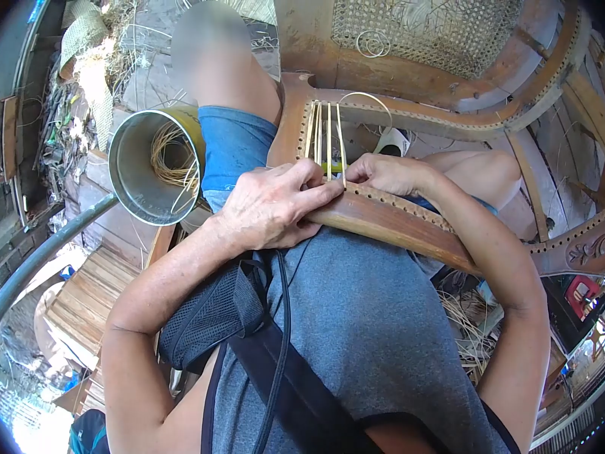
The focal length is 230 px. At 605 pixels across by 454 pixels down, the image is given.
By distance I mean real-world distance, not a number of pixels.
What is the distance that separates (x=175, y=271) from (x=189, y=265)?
2.0 centimetres

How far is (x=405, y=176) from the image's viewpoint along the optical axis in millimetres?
263

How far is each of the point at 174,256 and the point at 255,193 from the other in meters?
0.123

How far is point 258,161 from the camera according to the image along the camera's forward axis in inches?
12.70

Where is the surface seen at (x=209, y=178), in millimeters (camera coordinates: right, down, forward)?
(-159, -83, 368)

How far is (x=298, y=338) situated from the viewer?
0.681 feet

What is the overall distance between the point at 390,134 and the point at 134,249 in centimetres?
127.8

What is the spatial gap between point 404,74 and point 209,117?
366 mm

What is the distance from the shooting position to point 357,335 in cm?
21.1

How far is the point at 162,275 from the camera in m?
0.238

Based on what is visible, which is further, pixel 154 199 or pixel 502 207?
pixel 154 199

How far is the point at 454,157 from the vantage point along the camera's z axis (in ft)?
1.338

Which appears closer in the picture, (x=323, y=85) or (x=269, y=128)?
(x=269, y=128)

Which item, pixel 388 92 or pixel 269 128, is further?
pixel 388 92

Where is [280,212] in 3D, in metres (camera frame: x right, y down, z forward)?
(-0.021, -0.015, 0.228)

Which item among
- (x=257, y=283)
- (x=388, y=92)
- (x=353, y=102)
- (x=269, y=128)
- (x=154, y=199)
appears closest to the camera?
(x=257, y=283)

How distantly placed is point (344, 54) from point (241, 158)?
0.877 feet

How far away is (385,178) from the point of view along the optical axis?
275 millimetres

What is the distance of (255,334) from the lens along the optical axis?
0.676 feet

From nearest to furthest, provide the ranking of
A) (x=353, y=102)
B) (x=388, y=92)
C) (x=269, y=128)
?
(x=269, y=128), (x=353, y=102), (x=388, y=92)

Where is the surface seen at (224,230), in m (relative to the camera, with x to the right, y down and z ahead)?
(-0.086, 0.004, 0.249)

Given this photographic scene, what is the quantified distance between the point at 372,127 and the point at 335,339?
70.8cm

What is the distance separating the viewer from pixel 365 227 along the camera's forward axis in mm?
264
